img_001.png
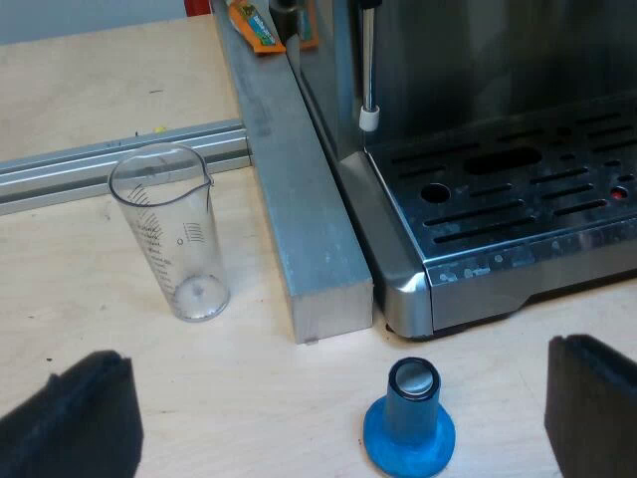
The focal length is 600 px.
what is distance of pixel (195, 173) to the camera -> 35.4 cm
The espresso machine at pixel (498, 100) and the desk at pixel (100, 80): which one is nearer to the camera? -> the espresso machine
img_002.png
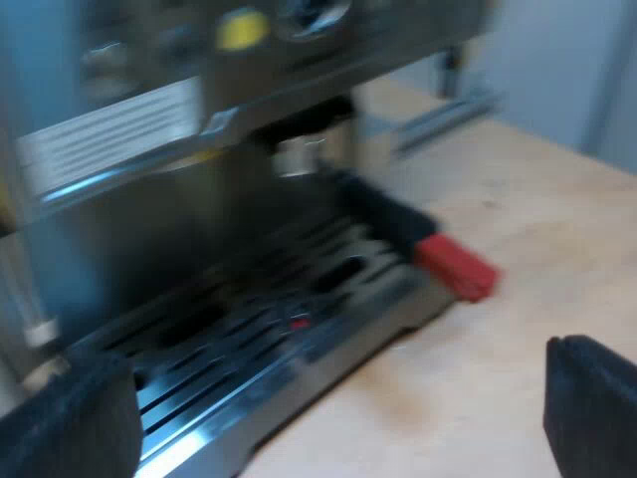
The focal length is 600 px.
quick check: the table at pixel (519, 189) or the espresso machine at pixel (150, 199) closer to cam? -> the espresso machine
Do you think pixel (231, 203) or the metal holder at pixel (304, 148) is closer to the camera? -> the metal holder at pixel (304, 148)
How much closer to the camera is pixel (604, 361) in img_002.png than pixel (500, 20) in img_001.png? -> 28.7 cm
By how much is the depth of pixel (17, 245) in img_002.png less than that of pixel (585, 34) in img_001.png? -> 6.3 cm
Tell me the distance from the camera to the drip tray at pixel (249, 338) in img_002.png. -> 42.0 cm
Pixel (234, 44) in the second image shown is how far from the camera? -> 26.6 cm
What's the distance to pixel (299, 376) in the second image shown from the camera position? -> 40.4 cm
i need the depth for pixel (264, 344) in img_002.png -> 41.5 cm
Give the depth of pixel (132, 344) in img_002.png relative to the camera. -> 41.6 cm
